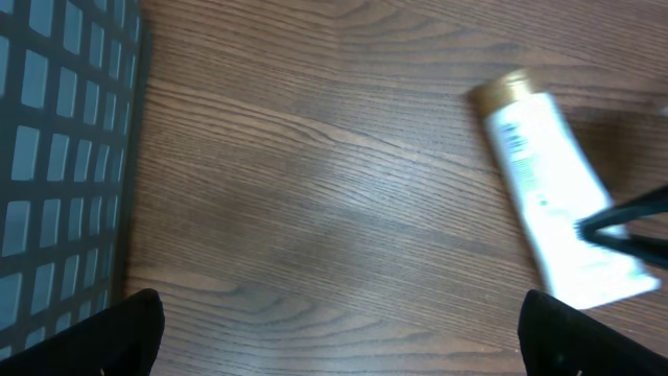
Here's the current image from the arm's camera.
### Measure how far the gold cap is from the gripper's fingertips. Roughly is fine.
0.29 m.

